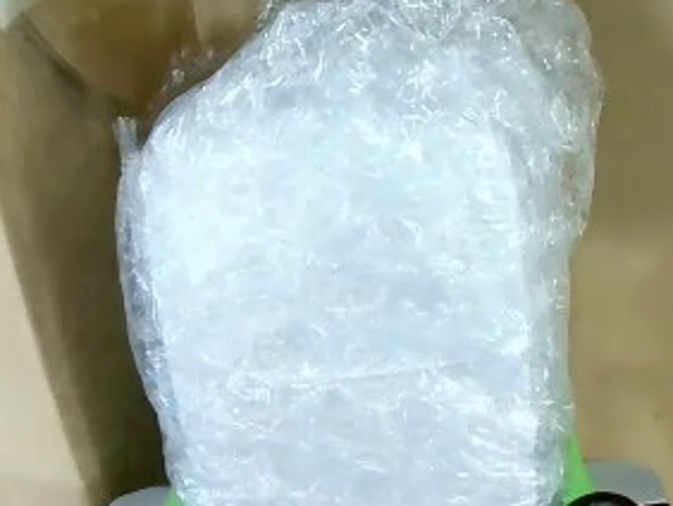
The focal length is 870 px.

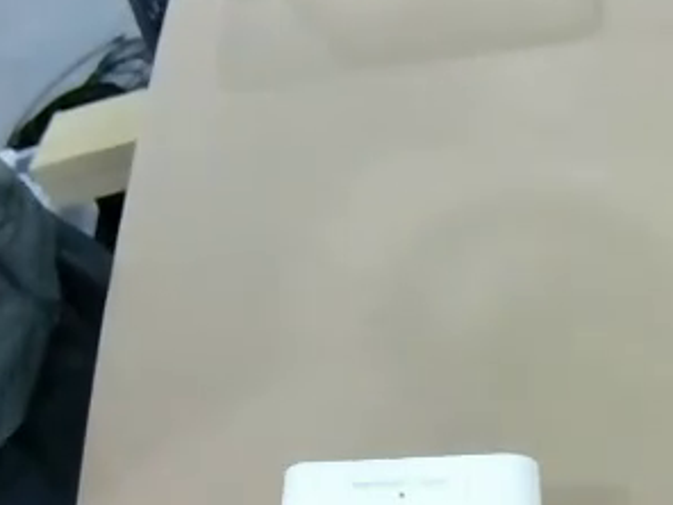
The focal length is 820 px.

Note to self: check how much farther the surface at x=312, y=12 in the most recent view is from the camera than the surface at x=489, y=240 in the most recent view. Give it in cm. 18.3 cm more distance.
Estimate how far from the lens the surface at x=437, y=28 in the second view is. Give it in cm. Roughly 68.1 cm.
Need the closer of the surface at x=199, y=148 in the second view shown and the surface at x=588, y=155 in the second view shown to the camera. I'd say the surface at x=588, y=155 in the second view shown.
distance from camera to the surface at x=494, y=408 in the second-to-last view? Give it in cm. Estimated at 10.5 cm.
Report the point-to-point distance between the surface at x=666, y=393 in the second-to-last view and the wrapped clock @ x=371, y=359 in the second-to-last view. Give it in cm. I'd say 11.9 cm.
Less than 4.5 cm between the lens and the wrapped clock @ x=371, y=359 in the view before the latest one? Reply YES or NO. NO
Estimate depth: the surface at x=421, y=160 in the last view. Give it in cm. Depth: 60.2 cm.
